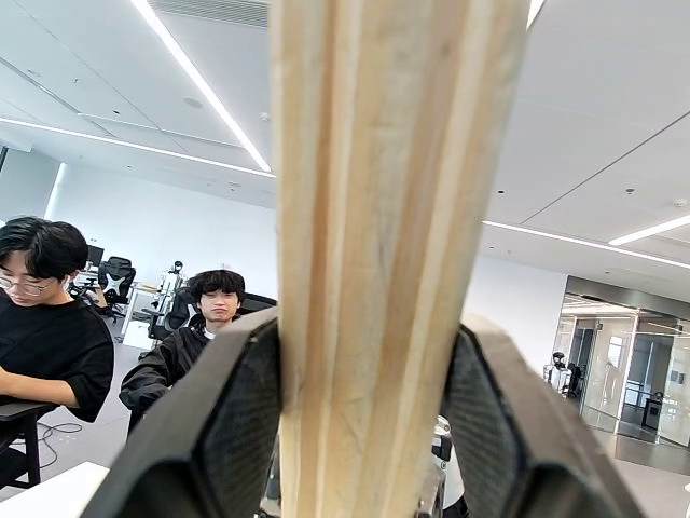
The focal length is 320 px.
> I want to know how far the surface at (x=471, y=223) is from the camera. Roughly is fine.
3 inches from the camera.
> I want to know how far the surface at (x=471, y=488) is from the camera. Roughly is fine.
3 inches from the camera.
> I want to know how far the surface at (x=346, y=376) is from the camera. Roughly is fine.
3 inches from the camera.
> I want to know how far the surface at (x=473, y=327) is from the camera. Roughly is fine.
3 inches from the camera.
